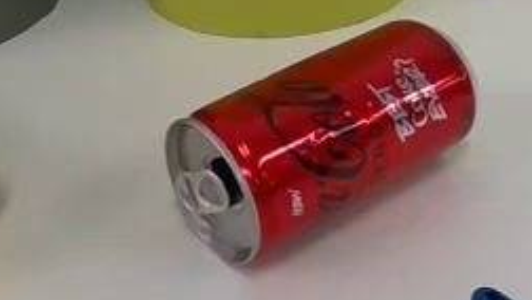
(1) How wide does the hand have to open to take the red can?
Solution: 5.0 cm
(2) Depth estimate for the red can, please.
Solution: 25.3 cm
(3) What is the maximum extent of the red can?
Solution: 11.1 cm
